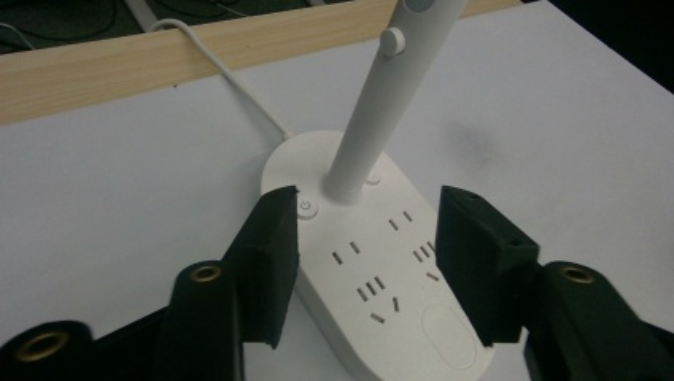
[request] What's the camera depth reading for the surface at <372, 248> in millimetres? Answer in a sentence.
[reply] The distance between the lens and the surface at <372, 248> is 201mm.
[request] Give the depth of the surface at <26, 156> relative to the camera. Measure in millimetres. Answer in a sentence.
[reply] Measured from the camera, the surface at <26, 156> is 209mm away.
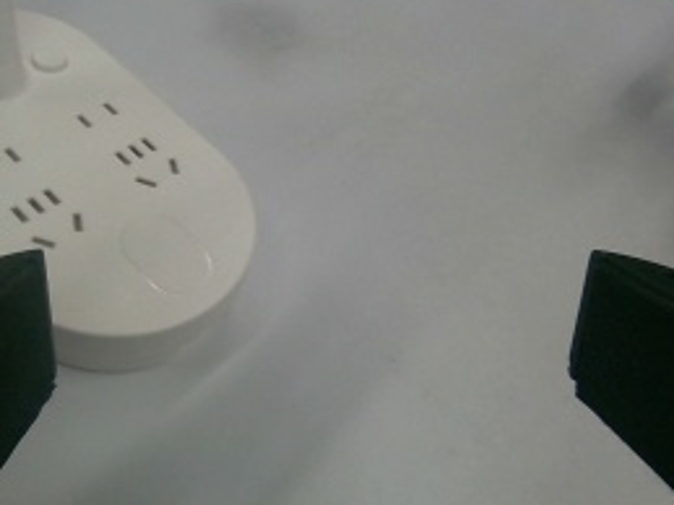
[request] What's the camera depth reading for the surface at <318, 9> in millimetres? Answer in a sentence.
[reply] The distance between the lens and the surface at <318, 9> is 356mm.
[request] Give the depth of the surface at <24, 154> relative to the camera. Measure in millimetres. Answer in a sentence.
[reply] Measured from the camera, the surface at <24, 154> is 192mm away.
